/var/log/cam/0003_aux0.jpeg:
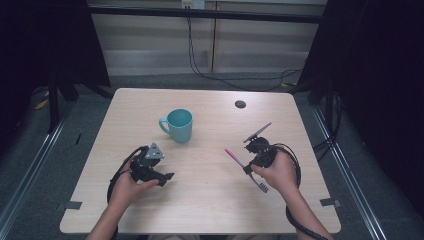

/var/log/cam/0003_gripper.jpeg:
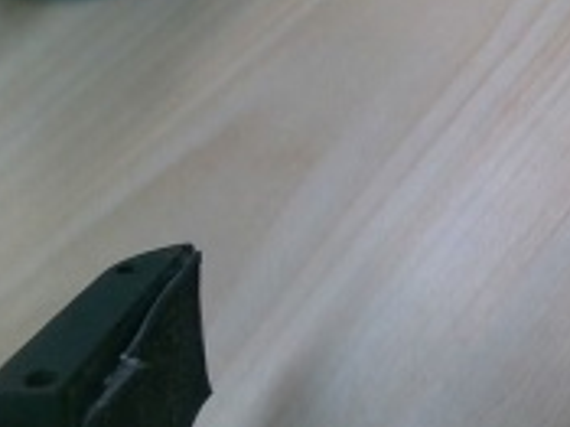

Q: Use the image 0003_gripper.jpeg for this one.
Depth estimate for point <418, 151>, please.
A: 5.8 inches
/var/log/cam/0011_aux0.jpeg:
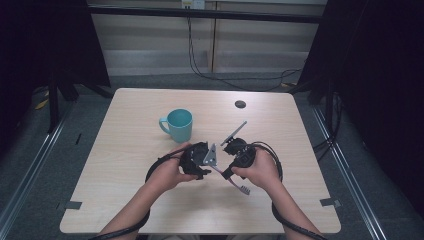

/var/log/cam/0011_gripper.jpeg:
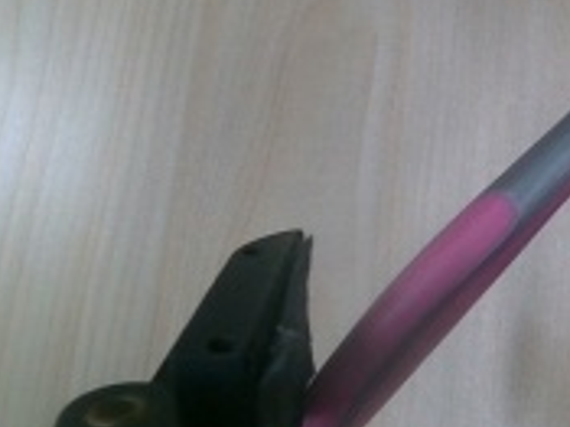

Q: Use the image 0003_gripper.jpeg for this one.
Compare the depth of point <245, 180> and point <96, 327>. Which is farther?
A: point <245, 180>
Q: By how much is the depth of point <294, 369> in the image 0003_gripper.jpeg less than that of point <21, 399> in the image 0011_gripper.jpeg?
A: 3.8 inches
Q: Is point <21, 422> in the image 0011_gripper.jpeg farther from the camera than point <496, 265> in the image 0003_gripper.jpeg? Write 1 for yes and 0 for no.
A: 1
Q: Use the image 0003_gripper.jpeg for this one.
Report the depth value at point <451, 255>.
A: 5.4 inches
